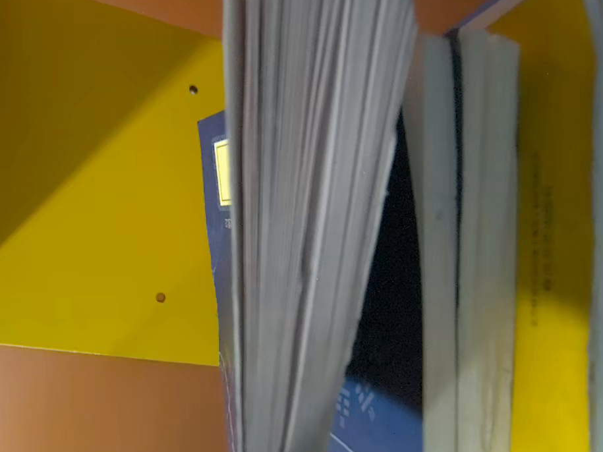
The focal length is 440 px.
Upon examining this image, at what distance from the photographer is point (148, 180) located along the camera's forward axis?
0.273m

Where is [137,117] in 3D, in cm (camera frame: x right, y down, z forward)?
(-10.4, -6.4, 27.4)

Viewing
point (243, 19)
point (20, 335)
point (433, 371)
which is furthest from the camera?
point (20, 335)

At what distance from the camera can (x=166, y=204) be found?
276 mm

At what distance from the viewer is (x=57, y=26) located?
10.26 inches

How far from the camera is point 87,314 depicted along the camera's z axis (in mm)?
253

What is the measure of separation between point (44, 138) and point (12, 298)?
0.089 metres

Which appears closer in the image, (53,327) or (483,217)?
(483,217)

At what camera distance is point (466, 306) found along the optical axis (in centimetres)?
12.4

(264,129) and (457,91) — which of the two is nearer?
(264,129)

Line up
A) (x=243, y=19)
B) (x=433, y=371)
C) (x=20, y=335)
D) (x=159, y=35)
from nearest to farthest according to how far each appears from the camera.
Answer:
1. (x=243, y=19)
2. (x=433, y=371)
3. (x=20, y=335)
4. (x=159, y=35)

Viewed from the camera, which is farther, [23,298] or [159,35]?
[159,35]

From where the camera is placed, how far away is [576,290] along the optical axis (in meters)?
0.117

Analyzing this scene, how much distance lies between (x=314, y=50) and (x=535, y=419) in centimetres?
11.2

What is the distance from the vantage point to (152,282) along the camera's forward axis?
269mm

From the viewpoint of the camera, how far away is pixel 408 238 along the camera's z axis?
127 millimetres

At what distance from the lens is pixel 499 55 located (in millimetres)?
129

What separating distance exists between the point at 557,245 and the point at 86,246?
0.238 m

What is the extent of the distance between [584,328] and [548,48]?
7.1 centimetres

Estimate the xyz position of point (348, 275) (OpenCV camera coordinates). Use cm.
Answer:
(0.7, 0.7, 6.7)

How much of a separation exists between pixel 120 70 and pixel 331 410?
0.265m

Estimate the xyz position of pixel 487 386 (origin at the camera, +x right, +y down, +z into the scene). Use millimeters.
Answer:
(51, 42, 127)

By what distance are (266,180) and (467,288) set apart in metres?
0.082
